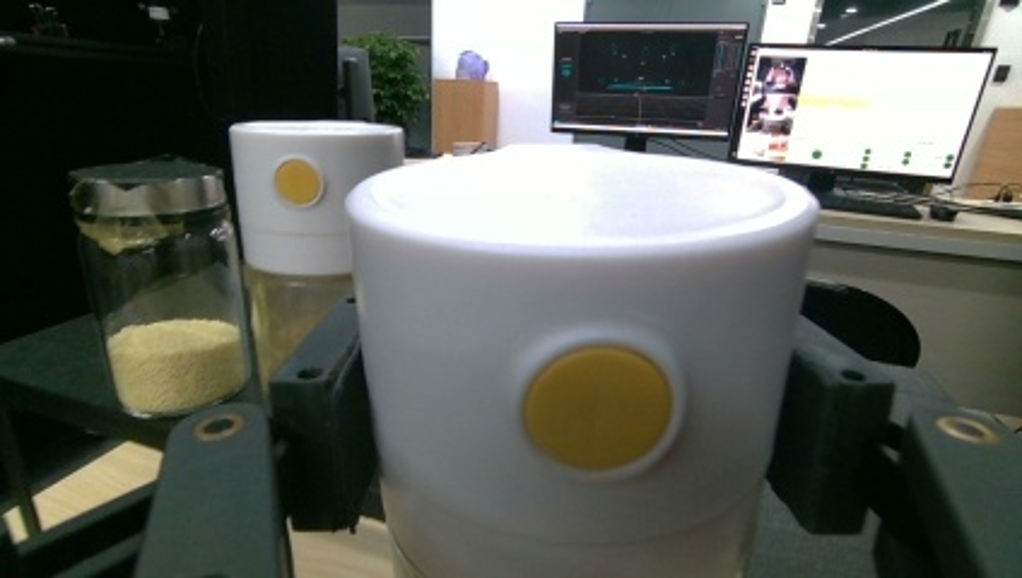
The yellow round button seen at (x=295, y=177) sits seventeen centimetres from the camera.
